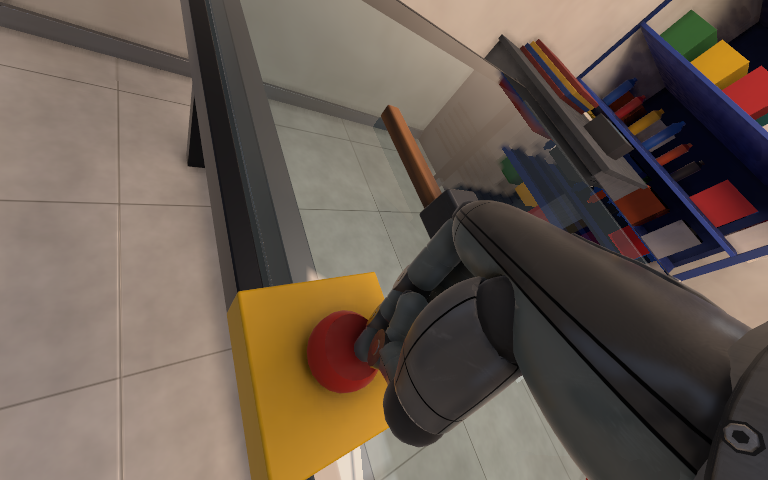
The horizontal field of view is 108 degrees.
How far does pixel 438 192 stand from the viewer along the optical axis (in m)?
0.41

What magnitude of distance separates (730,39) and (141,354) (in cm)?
500.4

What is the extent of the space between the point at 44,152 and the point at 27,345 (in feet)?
2.00

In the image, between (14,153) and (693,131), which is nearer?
(14,153)

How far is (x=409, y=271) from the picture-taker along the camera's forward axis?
16.3 cm

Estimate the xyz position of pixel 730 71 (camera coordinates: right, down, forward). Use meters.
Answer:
(2.508, -1.220, 2.029)

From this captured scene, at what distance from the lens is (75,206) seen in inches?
33.85

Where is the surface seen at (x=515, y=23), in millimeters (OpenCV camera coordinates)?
(814, -1340, 1735)

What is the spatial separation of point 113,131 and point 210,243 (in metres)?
0.55

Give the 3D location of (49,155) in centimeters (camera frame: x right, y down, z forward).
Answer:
(-106.0, -26.8, 88.8)

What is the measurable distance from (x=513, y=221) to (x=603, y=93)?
12.180 feet

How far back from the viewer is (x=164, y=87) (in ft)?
4.09

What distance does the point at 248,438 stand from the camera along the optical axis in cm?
16.9

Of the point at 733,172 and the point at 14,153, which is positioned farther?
the point at 733,172

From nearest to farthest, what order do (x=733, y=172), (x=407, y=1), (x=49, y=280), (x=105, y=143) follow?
(x=49, y=280)
(x=105, y=143)
(x=407, y=1)
(x=733, y=172)

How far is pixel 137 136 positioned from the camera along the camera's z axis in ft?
3.52

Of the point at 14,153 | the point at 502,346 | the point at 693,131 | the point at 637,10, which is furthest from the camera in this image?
the point at 693,131

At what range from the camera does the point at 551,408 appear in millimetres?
61

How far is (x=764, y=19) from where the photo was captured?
252.4 cm

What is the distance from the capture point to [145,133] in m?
1.09

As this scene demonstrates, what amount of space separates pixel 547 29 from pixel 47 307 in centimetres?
275.1

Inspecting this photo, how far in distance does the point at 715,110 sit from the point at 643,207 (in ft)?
2.67
